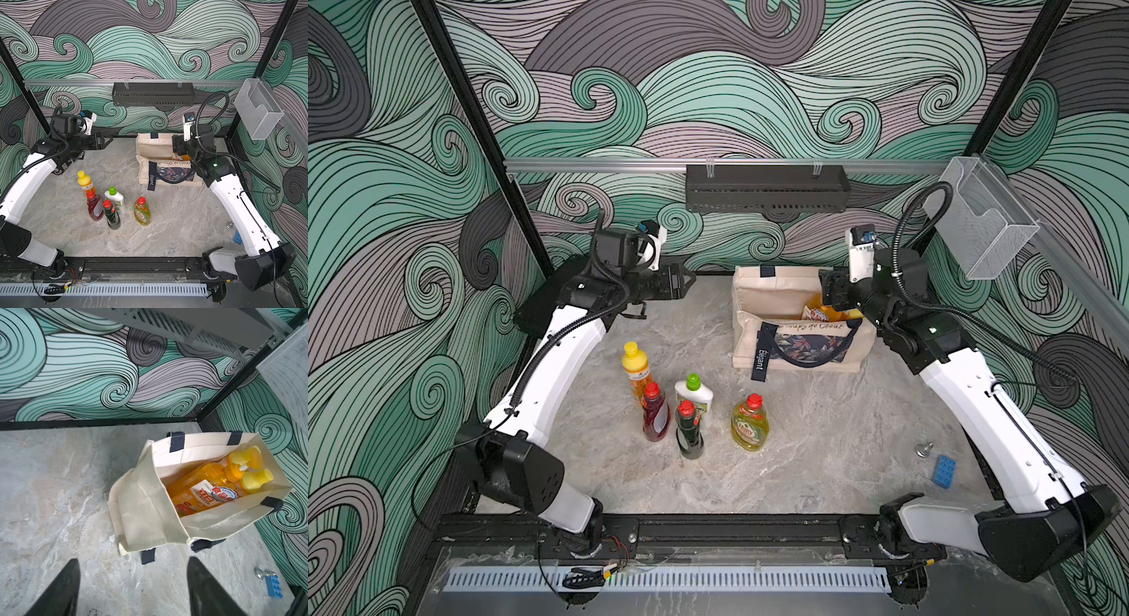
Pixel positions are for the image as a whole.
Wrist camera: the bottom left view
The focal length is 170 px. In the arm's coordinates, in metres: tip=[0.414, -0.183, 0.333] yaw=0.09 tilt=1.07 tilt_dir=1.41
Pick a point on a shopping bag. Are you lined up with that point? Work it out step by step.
Shopping bag: at (144, 511)
Spot straight below the gripper: (67, 573)
Offset right in the picture ≈ 0.094 m
Offset up in the picture ≈ 0.086 m
Picture right, in the arm's axes = (cos(yaw), sin(yaw)) = (cos(0.09), sin(0.09)) = (0.996, 0.090)
Picture up, in the arm's axes = (-sin(yaw), cos(yaw)) = (-0.090, 0.996)
Move = offset right * picture right + offset up * picture up = 0.094 * (0.996, 0.090) + 0.086 * (-0.090, 0.996) = (0.086, 0.094) m
New position = tip + move = (0.414, -0.183) + (0.086, 0.094) = (0.500, -0.089) m
Length of the move = sqrt(0.086^2 + 0.094^2) = 0.127 m
Lined up (within 0.02 m)? 0.127 >= 0.02, so no
